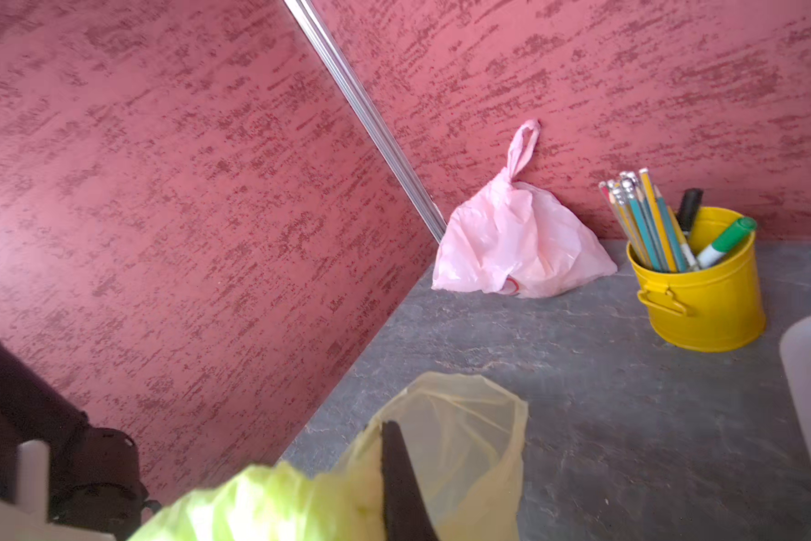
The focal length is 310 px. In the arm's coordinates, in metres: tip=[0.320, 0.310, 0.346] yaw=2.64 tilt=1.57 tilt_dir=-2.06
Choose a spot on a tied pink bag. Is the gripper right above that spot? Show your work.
Tied pink bag: at (515, 246)
Where the gripper would land: below the picture
Error right in the picture ≈ 0.108 m
Error up in the picture ≈ 0.351 m
Picture right, in the arm's axes = (cos(yaw), sin(yaw)) = (cos(2.64), sin(2.64)) = (-0.877, 0.481)
Picture up, in the arm's axes = (-sin(yaw), cos(yaw)) = (-0.481, -0.877)
Move = error right × picture right + error up × picture up = 0.108 × (-0.877, 0.481) + 0.351 × (-0.481, -0.877) = (-0.264, -0.256) m
Target = tip + move = (0.320, 0.310) + (-0.264, -0.256) = (0.056, 0.054) m
Length of the move = √((-0.264)² + (-0.256)²) = 0.368 m
Lined up (within 0.02 m)? 0.368 ≥ 0.02, so no
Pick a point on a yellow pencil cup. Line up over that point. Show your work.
Yellow pencil cup: at (704, 293)
Where the gripper would land: below the picture
Error right in the picture ≈ 0.215 m
Error up in the picture ≈ 0.196 m
Picture right, in the arm's axes = (cos(yaw), sin(yaw)) = (cos(2.64), sin(2.64)) = (-0.877, 0.481)
Picture up, in the arm's axes = (-sin(yaw), cos(yaw)) = (-0.481, -0.877)
Move = error right × picture right + error up × picture up = 0.215 × (-0.877, 0.481) + 0.196 × (-0.481, -0.877) = (-0.283, -0.068) m
Target = tip + move = (0.320, 0.310) + (-0.283, -0.068) = (0.037, 0.242) m
Length of the move = √((-0.283)² + (-0.068)²) = 0.291 m
Lined up before the move (within 0.02 m)? 0.291 ≥ 0.02, so no
